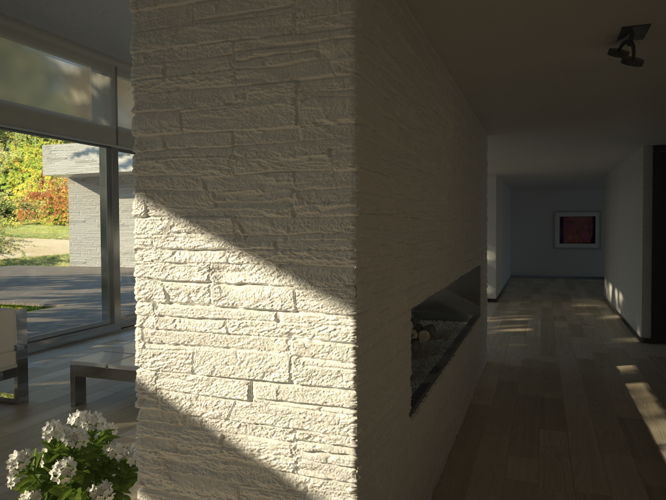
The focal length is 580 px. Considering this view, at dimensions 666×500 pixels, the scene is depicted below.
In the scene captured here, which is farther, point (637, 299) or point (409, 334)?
point (637, 299)

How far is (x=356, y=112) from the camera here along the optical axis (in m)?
1.47

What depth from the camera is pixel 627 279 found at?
6.72 metres

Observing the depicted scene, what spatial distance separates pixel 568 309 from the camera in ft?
26.4

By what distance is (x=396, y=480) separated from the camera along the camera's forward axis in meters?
1.88

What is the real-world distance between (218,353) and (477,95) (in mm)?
2454

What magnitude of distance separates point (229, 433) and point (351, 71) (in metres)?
1.04

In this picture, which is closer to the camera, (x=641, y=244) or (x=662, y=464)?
(x=662, y=464)

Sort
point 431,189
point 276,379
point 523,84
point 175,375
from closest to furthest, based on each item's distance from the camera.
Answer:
1. point 276,379
2. point 175,375
3. point 431,189
4. point 523,84

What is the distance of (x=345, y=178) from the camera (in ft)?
4.86

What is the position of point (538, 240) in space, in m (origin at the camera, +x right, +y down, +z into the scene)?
(4.57, -0.04, 12.86)

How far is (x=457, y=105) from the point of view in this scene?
125 inches

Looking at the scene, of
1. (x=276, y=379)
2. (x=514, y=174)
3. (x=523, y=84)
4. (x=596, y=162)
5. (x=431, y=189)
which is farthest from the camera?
(x=514, y=174)

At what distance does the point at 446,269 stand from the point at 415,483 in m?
1.05

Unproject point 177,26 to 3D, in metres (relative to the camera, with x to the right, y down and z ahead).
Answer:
(-0.44, -0.62, 1.65)

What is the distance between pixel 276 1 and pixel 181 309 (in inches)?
35.0

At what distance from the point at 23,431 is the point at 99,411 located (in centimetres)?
47

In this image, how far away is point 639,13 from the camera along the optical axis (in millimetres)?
2106

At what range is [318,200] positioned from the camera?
4.94 feet

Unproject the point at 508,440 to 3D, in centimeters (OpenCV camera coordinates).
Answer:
(96, 109, 317)

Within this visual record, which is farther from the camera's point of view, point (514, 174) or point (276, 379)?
point (514, 174)

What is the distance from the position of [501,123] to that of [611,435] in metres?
2.30

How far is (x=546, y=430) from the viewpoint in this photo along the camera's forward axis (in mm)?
3320
